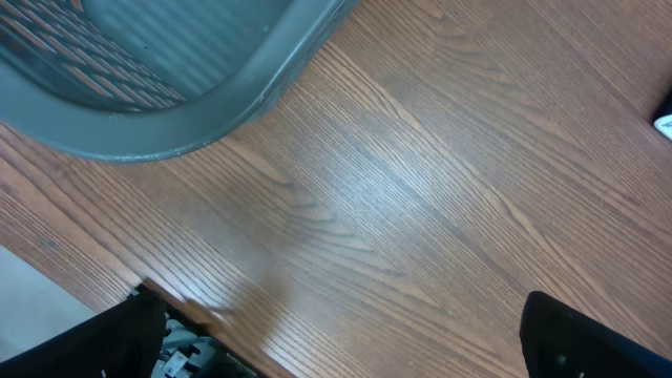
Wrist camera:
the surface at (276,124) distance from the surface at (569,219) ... 406 millimeters
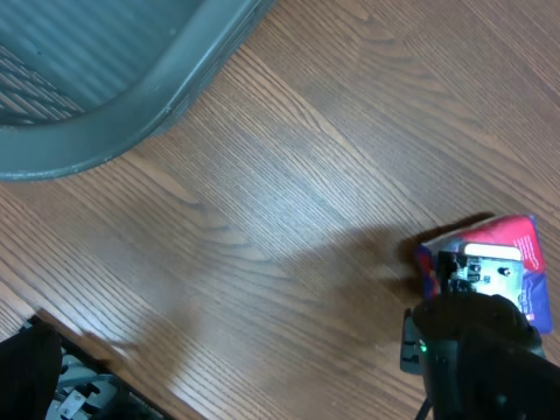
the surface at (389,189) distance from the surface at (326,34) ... 188 millimeters
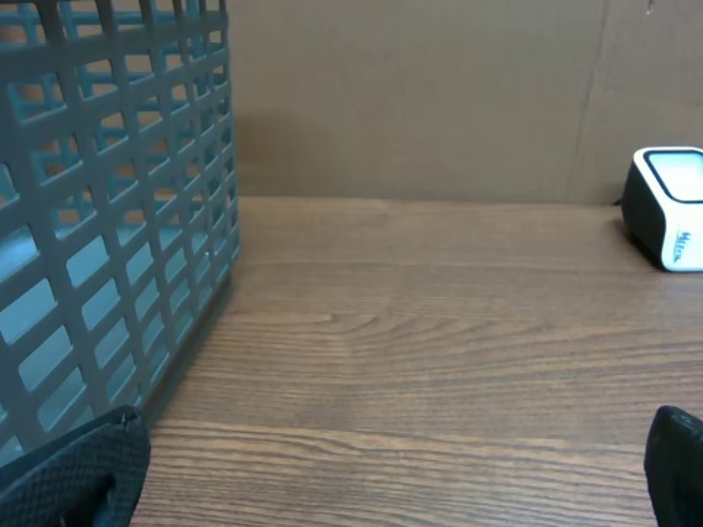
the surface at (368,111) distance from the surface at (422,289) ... 251 millimeters
